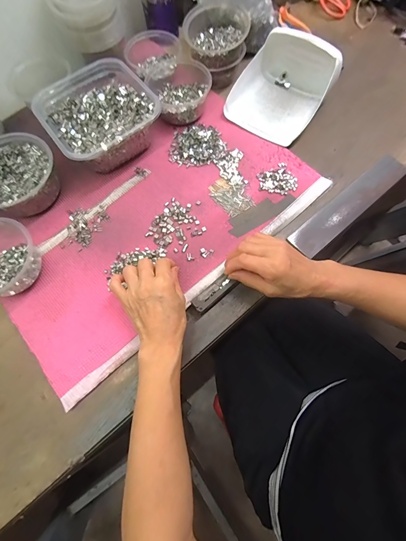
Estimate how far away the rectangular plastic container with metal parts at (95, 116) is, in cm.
48.1
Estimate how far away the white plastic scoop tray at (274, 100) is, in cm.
49.1
